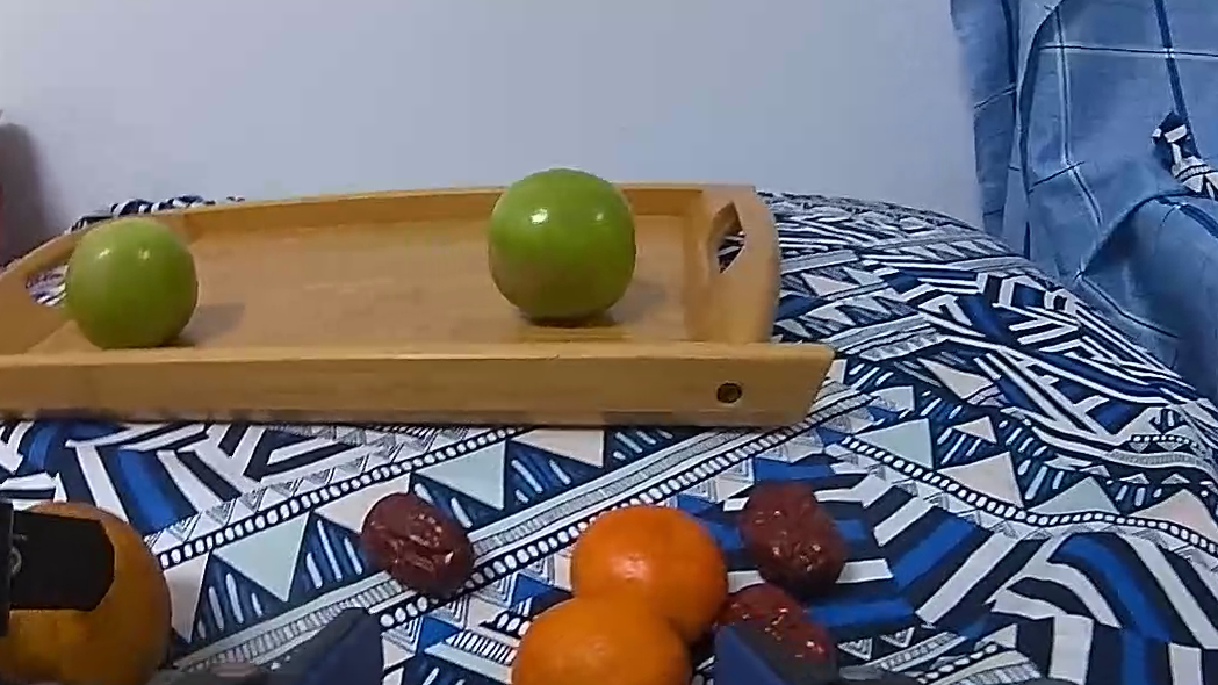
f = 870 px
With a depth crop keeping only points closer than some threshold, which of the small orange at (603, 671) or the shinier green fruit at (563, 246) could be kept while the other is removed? the small orange
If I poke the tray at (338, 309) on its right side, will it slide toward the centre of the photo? no
